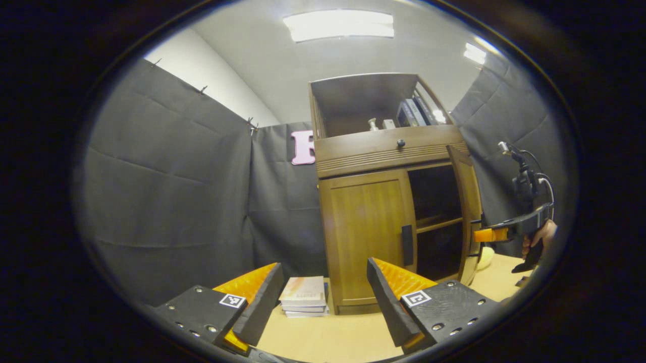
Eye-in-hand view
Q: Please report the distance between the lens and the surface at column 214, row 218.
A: 85.3cm
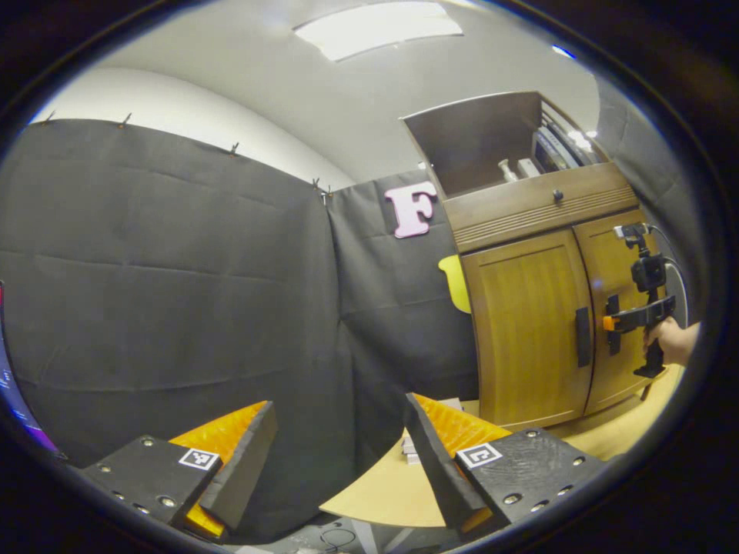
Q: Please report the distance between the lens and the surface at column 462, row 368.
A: 101.7cm
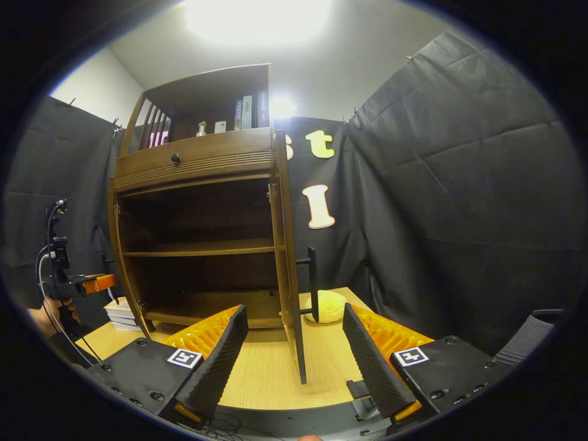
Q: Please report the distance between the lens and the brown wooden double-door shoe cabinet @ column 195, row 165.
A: 48.5cm
